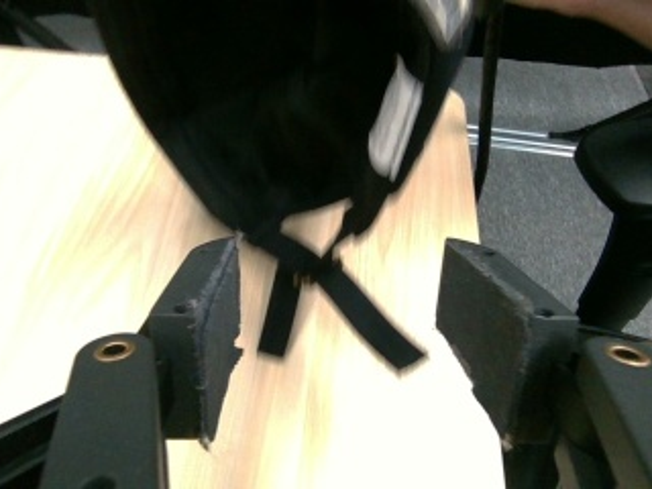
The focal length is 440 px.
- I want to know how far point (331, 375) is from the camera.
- 25.6 cm
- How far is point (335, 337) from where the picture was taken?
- 27.0 cm
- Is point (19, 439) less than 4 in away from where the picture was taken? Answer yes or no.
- Yes
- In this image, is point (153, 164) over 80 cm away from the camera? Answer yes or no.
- No
